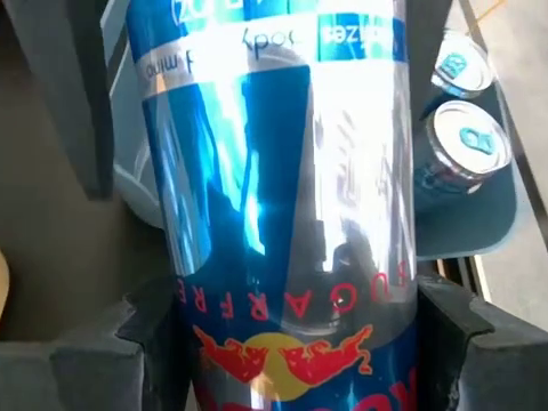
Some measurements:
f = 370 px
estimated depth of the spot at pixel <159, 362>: 6.8 cm.
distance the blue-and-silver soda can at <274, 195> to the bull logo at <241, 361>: 3.1 cm.
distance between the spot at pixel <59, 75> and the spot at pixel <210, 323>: 5.8 cm.
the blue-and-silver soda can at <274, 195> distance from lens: 6.1 cm.
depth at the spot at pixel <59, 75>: 7.2 cm.
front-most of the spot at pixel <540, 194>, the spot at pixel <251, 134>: The spot at pixel <251, 134>.
